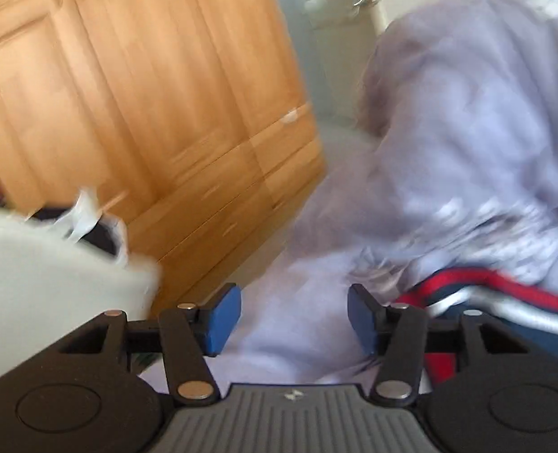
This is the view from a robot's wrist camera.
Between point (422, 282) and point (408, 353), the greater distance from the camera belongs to point (422, 282).
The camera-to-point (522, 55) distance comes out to 0.207 meters.
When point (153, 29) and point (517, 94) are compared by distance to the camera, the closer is point (517, 94).
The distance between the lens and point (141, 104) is 0.825 meters.
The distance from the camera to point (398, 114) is 0.260 meters.
